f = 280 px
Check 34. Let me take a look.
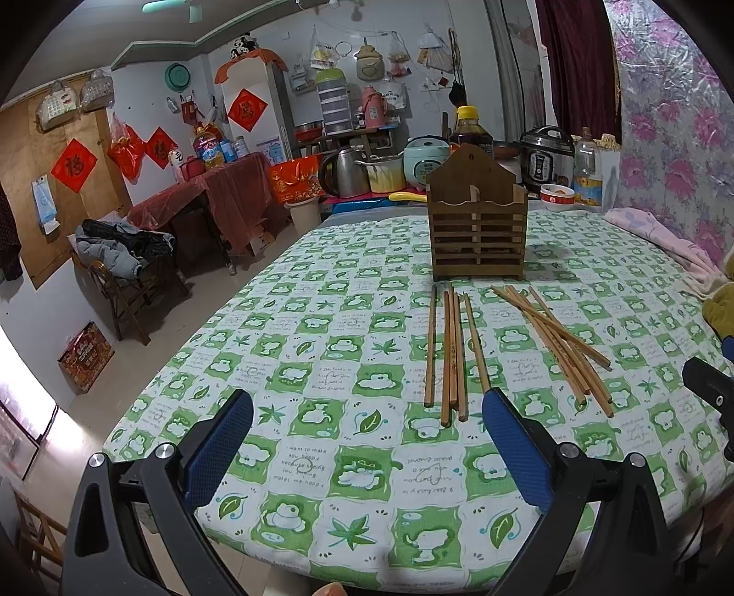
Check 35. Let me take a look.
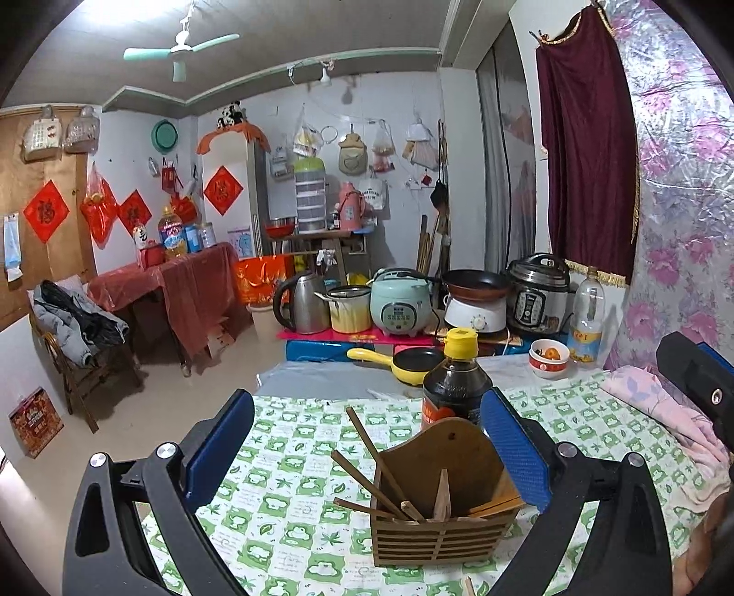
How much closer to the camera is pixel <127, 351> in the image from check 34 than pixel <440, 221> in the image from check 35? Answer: 0.88 m.
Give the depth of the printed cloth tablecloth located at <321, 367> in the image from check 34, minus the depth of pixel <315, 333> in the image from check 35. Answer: -0.76 m.
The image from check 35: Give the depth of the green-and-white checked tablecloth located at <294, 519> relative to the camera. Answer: 0.31 m.
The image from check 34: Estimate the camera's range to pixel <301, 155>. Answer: 2.32 m.
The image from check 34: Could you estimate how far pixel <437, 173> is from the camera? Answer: 0.38 m.
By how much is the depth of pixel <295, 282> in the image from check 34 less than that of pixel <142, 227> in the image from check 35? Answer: 0.83 m.
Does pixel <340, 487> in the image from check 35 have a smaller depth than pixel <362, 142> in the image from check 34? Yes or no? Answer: Yes.
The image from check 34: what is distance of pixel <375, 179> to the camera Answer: 1.09 m.
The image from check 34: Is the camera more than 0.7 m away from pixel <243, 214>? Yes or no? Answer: Yes.
